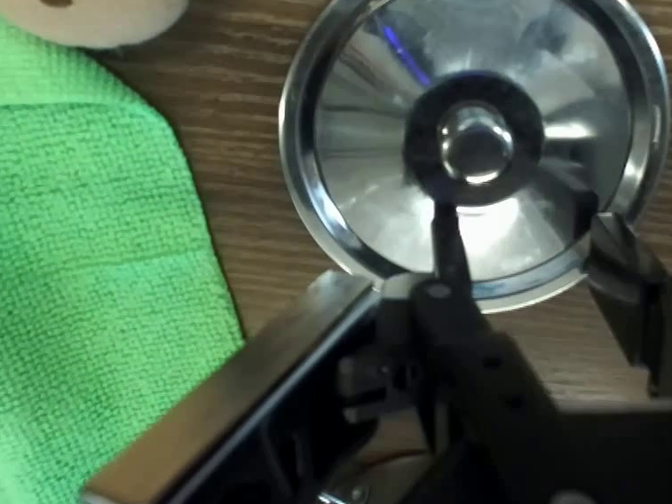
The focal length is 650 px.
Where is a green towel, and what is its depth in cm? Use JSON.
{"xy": [46, 309], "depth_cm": 17.8}
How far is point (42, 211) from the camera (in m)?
0.172
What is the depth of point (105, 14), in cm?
13.7
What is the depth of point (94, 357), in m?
0.185
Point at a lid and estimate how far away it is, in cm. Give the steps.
Position in the image: (476, 96)
Edges: (292, 65), (661, 170)
Span in the image = sqrt((661 - 292)**2 + (170 - 65)**2) = 384 px
True span ~ 9.8 cm
Distance = focal length * true span / span in the image = 650 * 9.8 / 384 = 16.6 cm
